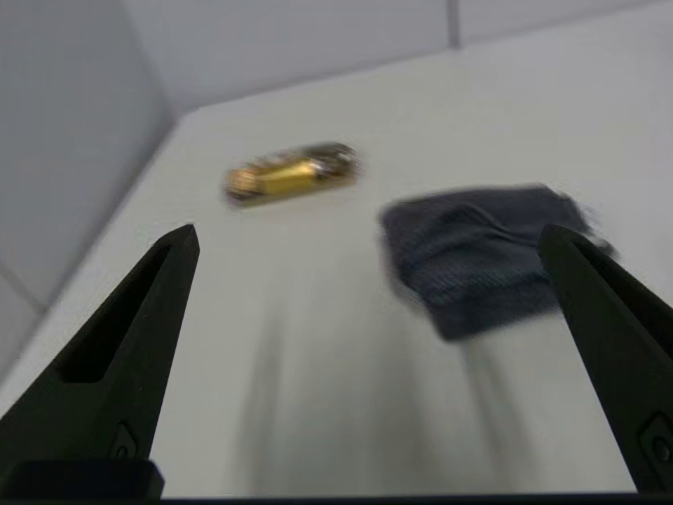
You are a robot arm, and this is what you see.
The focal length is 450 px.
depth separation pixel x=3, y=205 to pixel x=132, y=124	8 in
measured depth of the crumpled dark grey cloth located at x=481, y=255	9 in
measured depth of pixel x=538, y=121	15 in
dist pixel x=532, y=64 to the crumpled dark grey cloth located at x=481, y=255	14 in
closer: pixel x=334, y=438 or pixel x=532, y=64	Pixel x=334, y=438
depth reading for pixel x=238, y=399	10 in
